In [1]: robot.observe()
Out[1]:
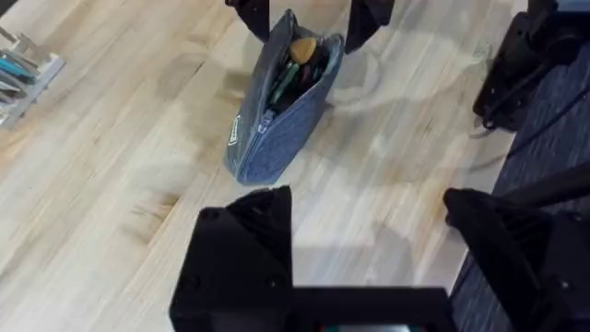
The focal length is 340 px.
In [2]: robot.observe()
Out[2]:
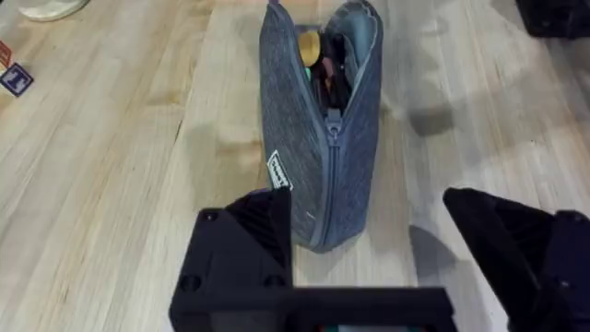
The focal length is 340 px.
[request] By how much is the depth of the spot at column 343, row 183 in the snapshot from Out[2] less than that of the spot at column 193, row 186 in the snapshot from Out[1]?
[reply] 0.217 m.
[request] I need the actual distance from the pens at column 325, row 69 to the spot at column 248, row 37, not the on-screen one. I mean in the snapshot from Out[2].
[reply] Approximately 0.134 m.
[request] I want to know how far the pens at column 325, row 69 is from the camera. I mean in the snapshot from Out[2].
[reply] Approximately 0.330 m.
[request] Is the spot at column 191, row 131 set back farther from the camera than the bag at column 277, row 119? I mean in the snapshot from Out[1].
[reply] Yep.
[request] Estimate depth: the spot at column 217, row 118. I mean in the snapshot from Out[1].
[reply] Approximately 0.477 m.
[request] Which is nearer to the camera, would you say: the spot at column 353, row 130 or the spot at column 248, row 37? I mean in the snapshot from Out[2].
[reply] The spot at column 353, row 130.
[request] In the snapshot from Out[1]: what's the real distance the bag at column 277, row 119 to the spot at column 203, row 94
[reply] Approximately 0.165 m.
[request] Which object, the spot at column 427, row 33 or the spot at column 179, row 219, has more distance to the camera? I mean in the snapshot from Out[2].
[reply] The spot at column 427, row 33.
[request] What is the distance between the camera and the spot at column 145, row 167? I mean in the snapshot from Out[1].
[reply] Approximately 0.454 m.
